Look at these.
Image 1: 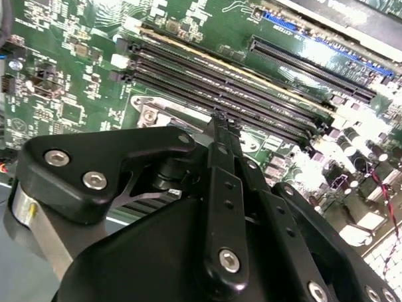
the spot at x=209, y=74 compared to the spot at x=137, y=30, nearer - the spot at x=137, y=30
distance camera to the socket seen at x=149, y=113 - 189 mm
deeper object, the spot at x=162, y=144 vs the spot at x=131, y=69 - the spot at x=131, y=69
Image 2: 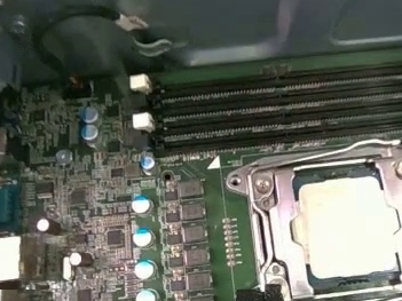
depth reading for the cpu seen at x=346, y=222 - 203 mm
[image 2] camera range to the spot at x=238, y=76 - 234 mm
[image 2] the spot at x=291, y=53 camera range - 234 mm
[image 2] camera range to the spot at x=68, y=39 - 201 mm
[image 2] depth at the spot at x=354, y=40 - 229 mm
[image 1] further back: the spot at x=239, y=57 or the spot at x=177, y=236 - the spot at x=239, y=57
